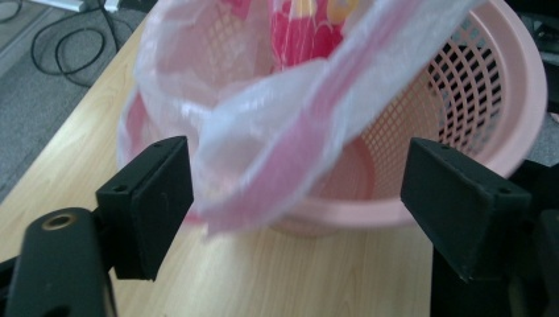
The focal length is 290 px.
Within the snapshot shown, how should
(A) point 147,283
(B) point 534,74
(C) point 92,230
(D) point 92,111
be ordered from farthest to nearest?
(D) point 92,111 > (A) point 147,283 > (B) point 534,74 > (C) point 92,230

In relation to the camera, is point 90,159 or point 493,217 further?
point 90,159

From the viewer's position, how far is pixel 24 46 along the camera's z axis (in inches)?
55.11

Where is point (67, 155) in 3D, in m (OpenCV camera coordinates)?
(-0.332, -0.005, 0.444)

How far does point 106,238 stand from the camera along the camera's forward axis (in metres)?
0.07

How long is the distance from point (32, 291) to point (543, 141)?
1.63 m

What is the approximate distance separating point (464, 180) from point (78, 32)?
1.86 metres

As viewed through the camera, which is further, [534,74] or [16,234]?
[16,234]

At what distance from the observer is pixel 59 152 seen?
1.466 feet

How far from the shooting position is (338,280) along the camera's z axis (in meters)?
0.37

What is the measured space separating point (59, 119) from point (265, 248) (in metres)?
1.26

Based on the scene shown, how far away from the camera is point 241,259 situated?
1.240ft

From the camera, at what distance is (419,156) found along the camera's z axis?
0.10 metres

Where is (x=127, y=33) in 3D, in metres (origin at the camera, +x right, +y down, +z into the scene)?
(-0.778, -0.638, 1.451)

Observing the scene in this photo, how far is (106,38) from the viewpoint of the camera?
1431 millimetres

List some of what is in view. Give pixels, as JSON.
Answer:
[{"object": "basket", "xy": [501, 99]}, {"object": "bag", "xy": [277, 132]}]

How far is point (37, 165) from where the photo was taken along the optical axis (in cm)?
43.6

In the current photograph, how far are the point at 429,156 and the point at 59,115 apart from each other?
150.8 centimetres
